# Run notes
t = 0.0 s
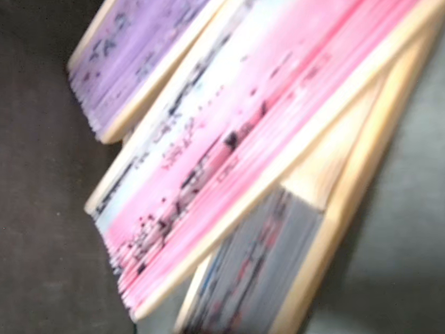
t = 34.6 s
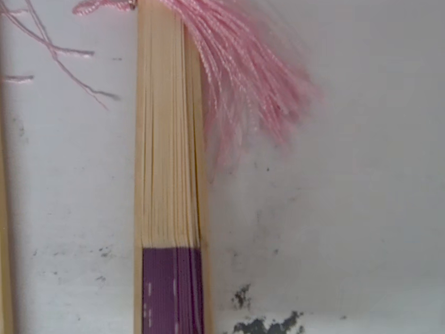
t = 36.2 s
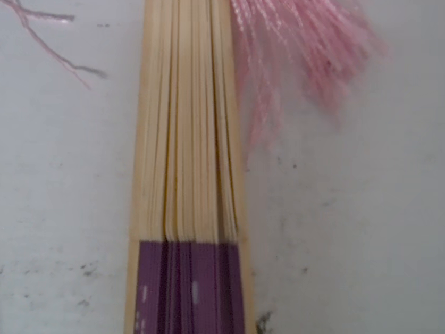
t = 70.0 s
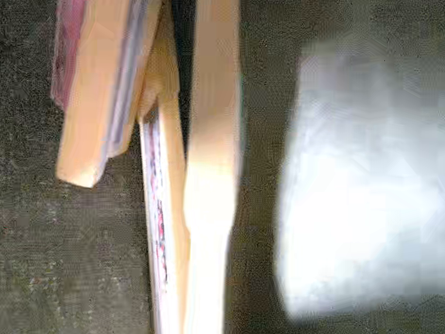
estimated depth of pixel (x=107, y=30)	0.079 m
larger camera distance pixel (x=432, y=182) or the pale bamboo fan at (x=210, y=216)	The pale bamboo fan at (x=210, y=216)
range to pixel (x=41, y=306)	0.105 m
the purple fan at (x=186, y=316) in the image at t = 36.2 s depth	0.087 m
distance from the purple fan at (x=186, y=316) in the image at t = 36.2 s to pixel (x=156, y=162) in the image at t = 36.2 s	0.037 m
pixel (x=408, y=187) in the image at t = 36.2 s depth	0.106 m
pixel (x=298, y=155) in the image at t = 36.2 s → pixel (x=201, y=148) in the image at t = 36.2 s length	0.029 m
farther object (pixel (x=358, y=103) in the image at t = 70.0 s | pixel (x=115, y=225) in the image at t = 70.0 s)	Pixel (x=115, y=225) in the image at t = 70.0 s
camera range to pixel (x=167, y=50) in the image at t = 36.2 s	0.097 m
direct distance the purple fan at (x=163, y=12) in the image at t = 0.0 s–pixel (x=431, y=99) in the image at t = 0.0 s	0.064 m
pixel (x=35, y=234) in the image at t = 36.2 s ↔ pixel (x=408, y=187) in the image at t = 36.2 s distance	0.106 m
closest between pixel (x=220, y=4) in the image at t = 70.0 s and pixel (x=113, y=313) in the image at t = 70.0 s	Pixel (x=220, y=4) in the image at t = 70.0 s
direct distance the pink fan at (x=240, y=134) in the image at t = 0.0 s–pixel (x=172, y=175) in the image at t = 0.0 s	0.020 m
